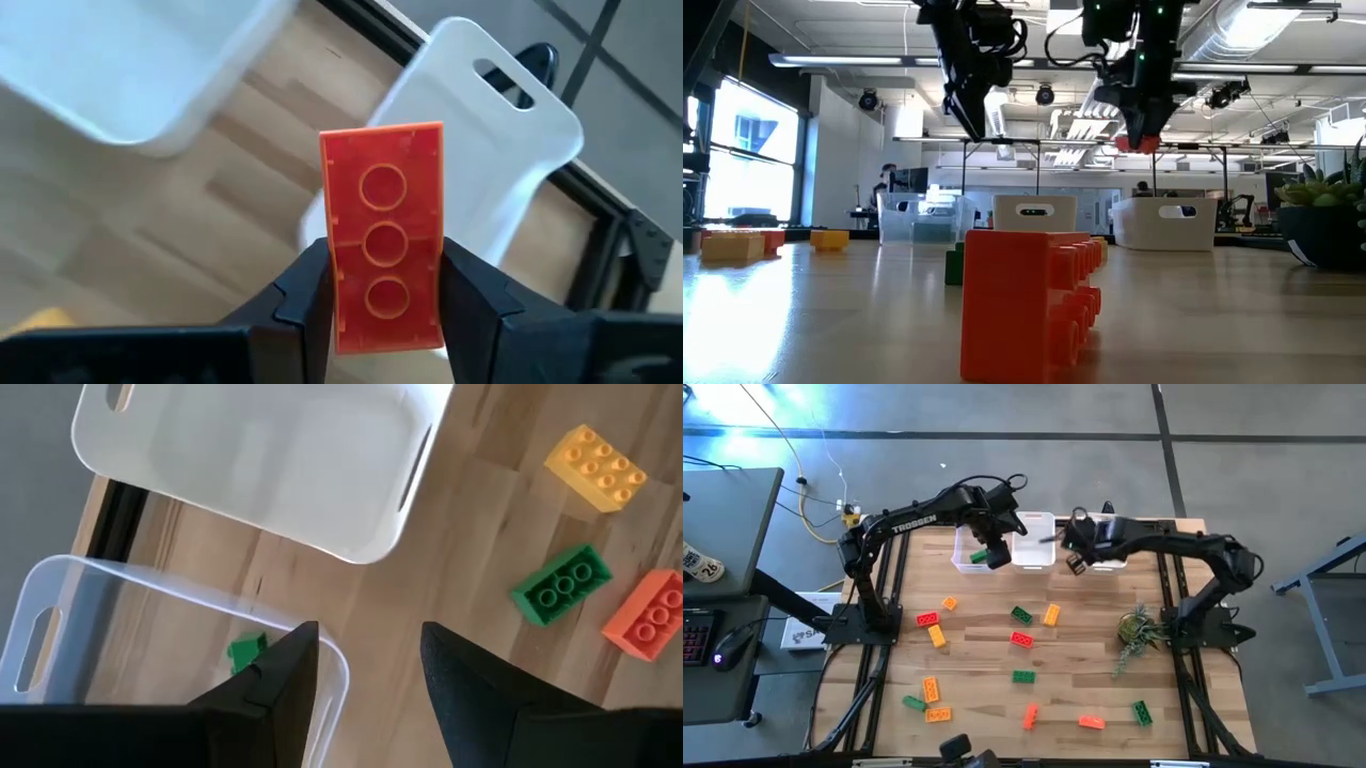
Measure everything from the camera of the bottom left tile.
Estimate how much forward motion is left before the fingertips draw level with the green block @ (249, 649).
11.7 cm forward.
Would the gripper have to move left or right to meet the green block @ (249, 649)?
The green block @ (249, 649)? left.
